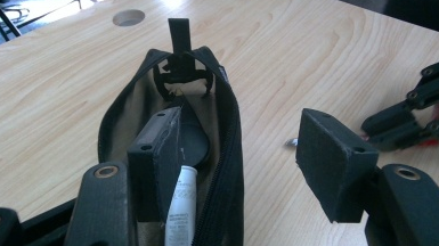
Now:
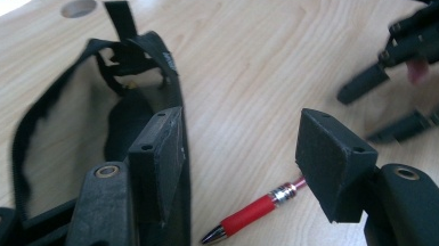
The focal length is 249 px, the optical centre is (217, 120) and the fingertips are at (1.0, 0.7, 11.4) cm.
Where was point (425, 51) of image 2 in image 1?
out of view
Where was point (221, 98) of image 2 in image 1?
[259, 111]
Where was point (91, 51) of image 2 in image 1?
[152, 61]
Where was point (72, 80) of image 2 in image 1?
[134, 86]
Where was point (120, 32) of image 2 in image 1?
[175, 45]
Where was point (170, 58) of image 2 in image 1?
[224, 72]
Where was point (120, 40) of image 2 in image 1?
[173, 52]
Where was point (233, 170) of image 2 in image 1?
[268, 178]
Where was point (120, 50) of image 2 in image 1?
[173, 61]
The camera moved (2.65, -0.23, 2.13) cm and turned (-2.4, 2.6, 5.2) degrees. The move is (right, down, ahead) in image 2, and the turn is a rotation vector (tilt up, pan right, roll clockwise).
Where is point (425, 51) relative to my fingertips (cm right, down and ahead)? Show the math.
In image 1: out of view, so can't triangulate
Estimated depth: about 18.5 cm
Right of the camera: about 15.7 cm
Down from the camera: about -5.1 cm
Offset = (right, down, depth) - fingertips = (15.7, -5.1, 18.5) - (1.0, 0.7, 11.4) = (14.7, -5.8, 7.1) cm
Between the fingers? no
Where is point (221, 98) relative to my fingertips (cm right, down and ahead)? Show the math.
In image 1: (259, 111)
Lens distortion: small
With the camera's turn undone = (259, 111) rotated by (2.4, -2.6, -5.2) degrees = (246, 97)
Parallax in x = 246 - 221 = 25 px
Pixels from centre = 246 - 217 = 29 px
Depth = (focal length * move right - pixels from centre * move ahead) / parallax = (249 * 2.65 - 29 * 2.13) / 25 = (659.85 - 61.77) / 25 = 598.08 / 25 = 23.9 cm
Right of the camera = (x - centre x) * depth / focal length = (221 - 217) * 23.9 / 249 = 0.4 cm
Down from the camera = (y - centre y) * depth / focal length = (98 - 120) * 23.9 / 249 = -2.1 cm
Offset = (right, down, depth) - fingertips = (0.4, -2.1, 23.9) - (1.0, 0.7, 11.4) = (-0.6, -2.8, 12.5) cm
Between the fingers? no
